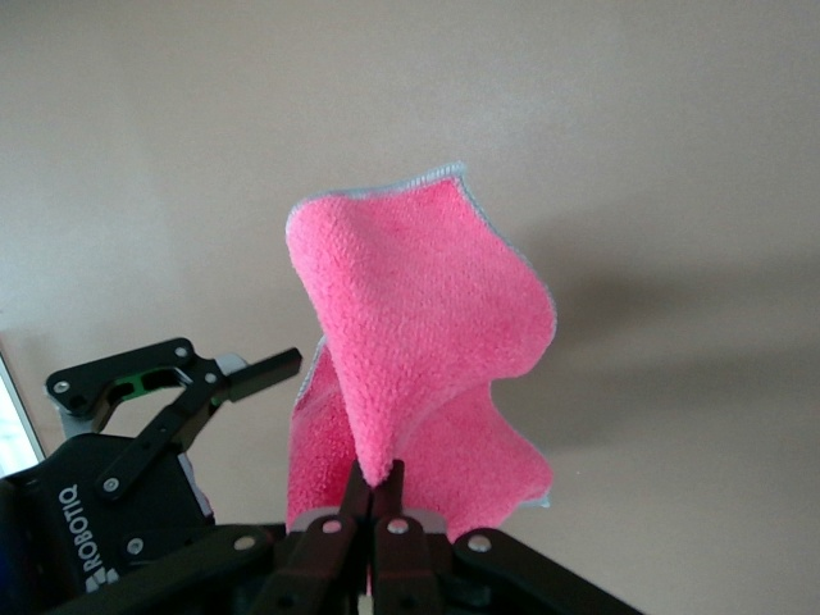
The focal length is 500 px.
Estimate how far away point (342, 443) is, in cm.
16.7
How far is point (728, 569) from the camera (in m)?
0.413
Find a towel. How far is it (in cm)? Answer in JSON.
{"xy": [433, 310], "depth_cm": 16.7}
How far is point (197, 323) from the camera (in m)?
0.539
